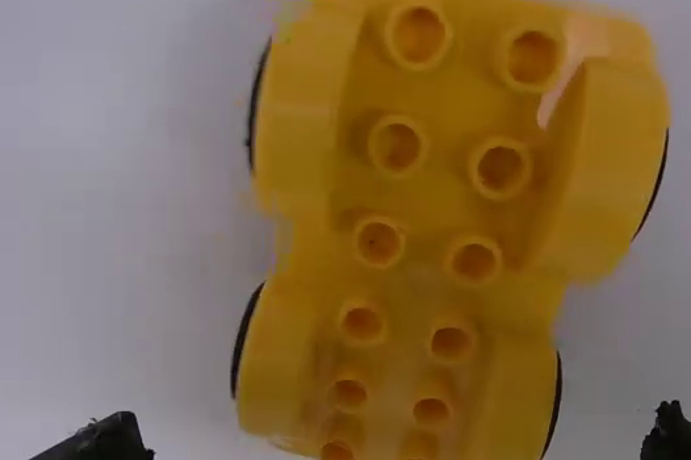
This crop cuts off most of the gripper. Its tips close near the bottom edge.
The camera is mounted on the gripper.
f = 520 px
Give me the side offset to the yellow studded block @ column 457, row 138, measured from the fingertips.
1.0 cm to the right
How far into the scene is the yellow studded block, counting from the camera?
approximately 7.8 cm
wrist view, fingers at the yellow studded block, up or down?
up
